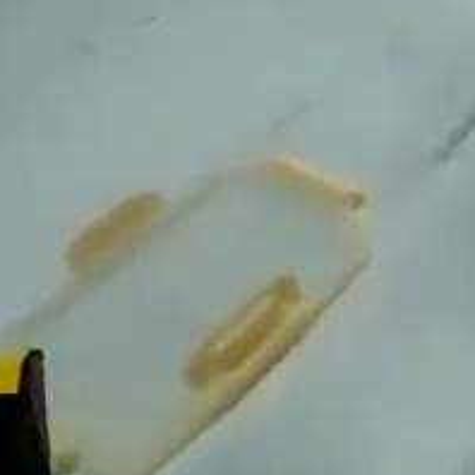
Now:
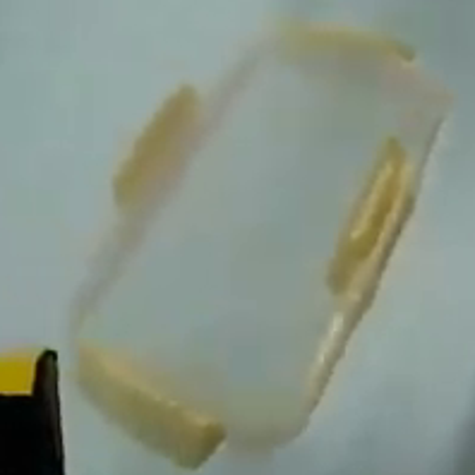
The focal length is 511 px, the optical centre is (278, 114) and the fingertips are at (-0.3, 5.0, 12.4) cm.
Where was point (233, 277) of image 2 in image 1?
[131, 352]
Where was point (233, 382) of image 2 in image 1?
[95, 432]
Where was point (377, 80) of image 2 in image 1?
[315, 221]
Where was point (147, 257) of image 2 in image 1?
[75, 318]
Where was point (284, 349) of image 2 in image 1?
[139, 415]
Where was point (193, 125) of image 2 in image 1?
[148, 224]
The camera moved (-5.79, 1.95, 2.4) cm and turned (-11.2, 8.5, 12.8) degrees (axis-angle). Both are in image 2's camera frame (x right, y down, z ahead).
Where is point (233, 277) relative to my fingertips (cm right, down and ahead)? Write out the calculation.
Match in image 1: (131, 352)
Lens distortion: significant, but it mostly cancels in the depth
With the camera's turn undone = (131, 352) rotated by (11.2, -8.5, -12.8) degrees = (105, 281)
Disparity in x = 105 - 233 = -128 px
Pixels from centre = 105 - 278 = -173 px
Depth = (focal length · move right - pixels from centre · move ahead) / disparity = (511 · (-5.79) - (-173) · 2.4) / (-128) = (-2958.69 - (-415.2)) / (-128) = -2543.49 / (-128) = 19.9 cm
Right of the camera ≈ -1.8 cm
Down from the camera ≈ 6.6 cm
From the fingertips = (right, down, depth) - fingertips = (-1.8, 6.6, 19.9) - (-0.3, 5.0, 12.4) = (-1.5, 1.6, 7.5) cm
If I closed now, would that point be between the fingertips? no
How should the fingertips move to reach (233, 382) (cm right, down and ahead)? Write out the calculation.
Match in image 1: (95, 432)
Lens distortion: too large to triangulate
Depth by eye ≈ 16.1 cm
Right of the camera ≈ -1.6 cm
Down from the camera ≈ 9.4 cm
From the fingertips = (right, down, depth) - fingertips = (-1.6, 9.4, 16.1) - (-0.3, 5.0, 12.4) = (-1.3, 4.4, 3.7) cm
If I closed now, would that point be between the fingertips? no
